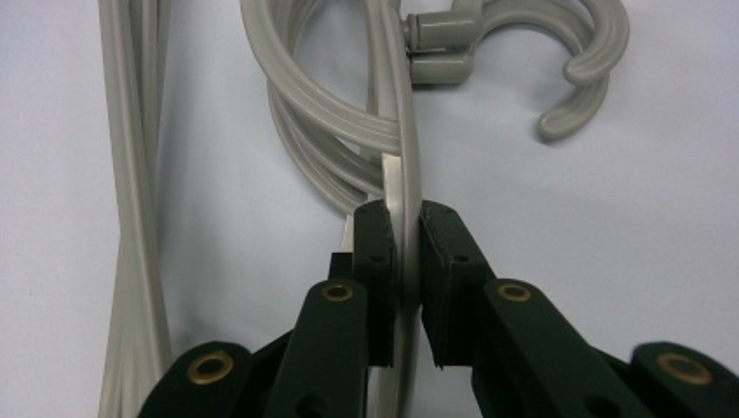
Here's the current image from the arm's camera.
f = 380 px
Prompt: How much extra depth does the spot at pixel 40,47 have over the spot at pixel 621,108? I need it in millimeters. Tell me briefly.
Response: 31 millimeters farther.

